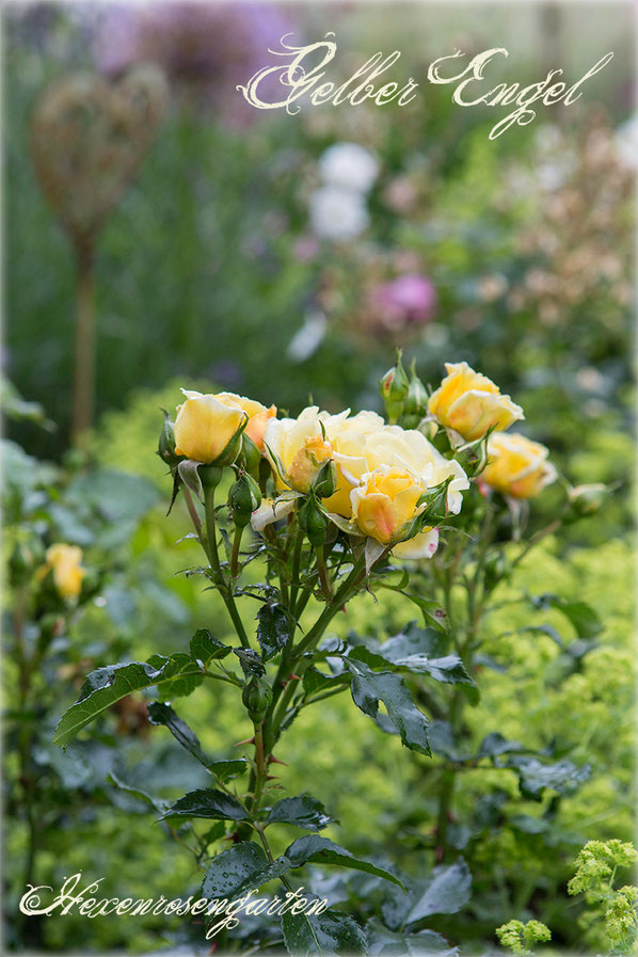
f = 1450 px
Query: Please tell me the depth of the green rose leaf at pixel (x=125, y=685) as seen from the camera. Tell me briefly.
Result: Roughly 52.0 cm.
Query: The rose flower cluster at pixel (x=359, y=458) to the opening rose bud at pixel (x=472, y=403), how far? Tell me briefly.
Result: Roughly 7.8 cm.
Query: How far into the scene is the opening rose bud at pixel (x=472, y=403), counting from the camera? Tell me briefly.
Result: Approximately 56.9 cm.
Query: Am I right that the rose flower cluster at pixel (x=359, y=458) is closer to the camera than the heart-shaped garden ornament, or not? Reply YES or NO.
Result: YES.
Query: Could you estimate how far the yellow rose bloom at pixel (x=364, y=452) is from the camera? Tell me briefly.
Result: Roughly 51.5 cm.
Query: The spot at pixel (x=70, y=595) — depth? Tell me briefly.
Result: 73.9 cm or so.
